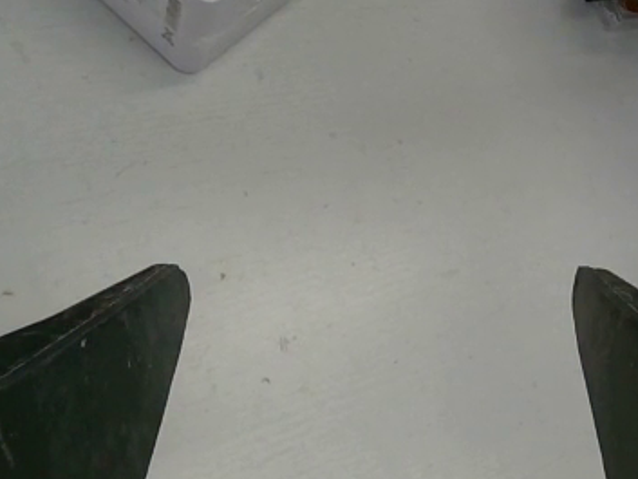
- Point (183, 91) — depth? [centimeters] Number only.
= 38.5
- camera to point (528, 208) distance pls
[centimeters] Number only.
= 42.6
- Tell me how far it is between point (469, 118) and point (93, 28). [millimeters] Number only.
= 221
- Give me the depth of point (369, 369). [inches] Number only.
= 14.5
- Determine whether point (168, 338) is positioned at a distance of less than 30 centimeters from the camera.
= Yes
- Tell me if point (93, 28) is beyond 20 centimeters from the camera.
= Yes
